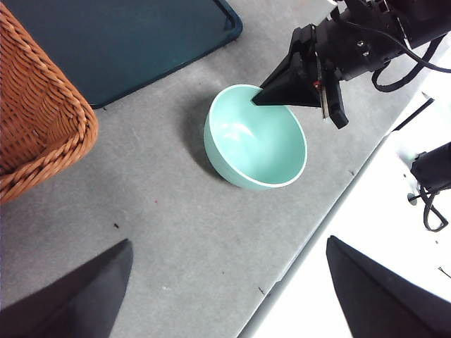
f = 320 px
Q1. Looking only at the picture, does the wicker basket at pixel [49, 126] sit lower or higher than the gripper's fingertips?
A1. higher

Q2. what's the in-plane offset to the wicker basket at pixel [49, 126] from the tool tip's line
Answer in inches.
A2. left: 6.2 inches, then up: 0.4 inches

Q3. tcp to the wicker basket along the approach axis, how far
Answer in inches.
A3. 6.5 inches

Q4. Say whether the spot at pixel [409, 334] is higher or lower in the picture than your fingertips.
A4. lower

